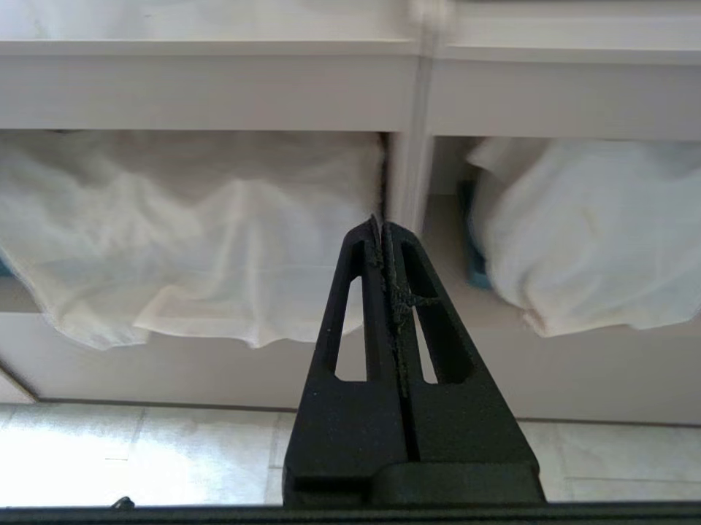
Q: Which one is closer up, the spot at pixel [236, 314] or the spot at pixel [5, 479]? Tell me briefly.
A: Should be the spot at pixel [236, 314].
Q: Where along the depth axis is the spot at pixel [150, 454], counting from the camera? Answer in a sentence.
A: It's about 106.3 centimeters away.
Q: Which is farther from the spot the photo was taken from, the spot at pixel [510, 305] or the spot at pixel [246, 50]? Answer in a sentence.
A: My answer is the spot at pixel [510, 305].
Q: What's the depth of the spot at pixel [273, 358] in this frame? Tell me briefly.
A: About 91.6 centimeters.
